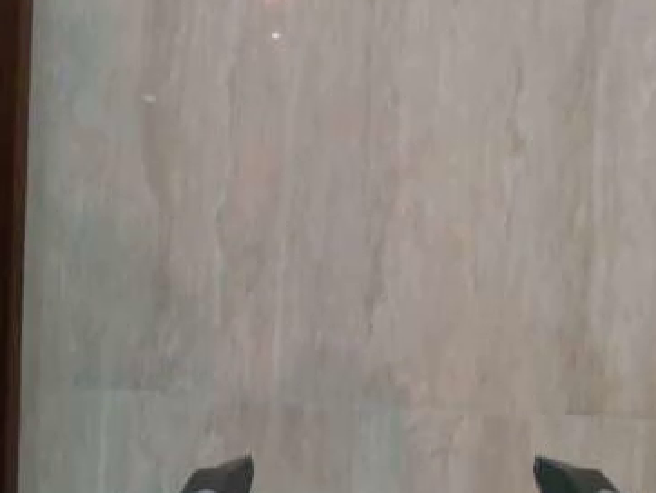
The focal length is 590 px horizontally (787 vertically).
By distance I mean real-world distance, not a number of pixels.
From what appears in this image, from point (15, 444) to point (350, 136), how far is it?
29.6 centimetres

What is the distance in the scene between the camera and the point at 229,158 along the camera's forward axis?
441mm

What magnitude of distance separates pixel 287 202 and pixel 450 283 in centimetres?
13.5

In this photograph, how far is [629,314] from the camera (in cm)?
46.2

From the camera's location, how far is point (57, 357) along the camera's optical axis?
0.433 meters

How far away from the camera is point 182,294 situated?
1.440 ft

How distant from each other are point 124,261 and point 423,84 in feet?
0.806

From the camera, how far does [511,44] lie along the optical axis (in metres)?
0.456

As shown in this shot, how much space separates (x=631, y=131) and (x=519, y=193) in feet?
0.340

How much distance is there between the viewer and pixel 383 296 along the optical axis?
449mm

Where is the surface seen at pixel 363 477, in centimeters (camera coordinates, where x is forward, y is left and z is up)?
(44.7, -2.8, -13.4)

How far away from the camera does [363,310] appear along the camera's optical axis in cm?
44.8

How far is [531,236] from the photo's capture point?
0.457m

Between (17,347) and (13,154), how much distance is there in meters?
0.100

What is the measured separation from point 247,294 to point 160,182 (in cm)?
8.8

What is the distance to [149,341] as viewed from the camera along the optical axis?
437 millimetres

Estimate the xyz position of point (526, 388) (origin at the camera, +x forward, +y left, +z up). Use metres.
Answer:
(0.456, -0.160, -0.086)

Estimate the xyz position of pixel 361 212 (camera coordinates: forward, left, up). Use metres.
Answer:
(0.448, -0.027, 0.019)
